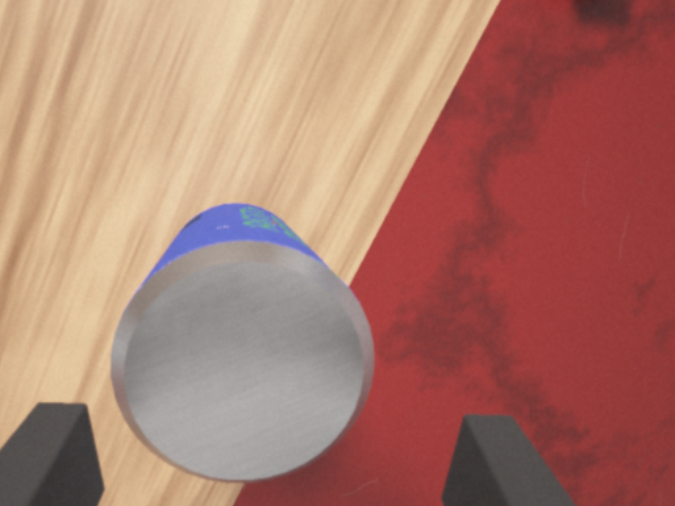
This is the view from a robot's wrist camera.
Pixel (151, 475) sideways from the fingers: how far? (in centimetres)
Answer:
7.1 left
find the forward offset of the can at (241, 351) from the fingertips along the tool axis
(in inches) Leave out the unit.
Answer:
1.0
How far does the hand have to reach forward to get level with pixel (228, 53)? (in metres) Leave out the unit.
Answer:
0.160
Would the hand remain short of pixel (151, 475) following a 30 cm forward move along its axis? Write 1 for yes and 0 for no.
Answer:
0
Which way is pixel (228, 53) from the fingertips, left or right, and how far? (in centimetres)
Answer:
2.3 left
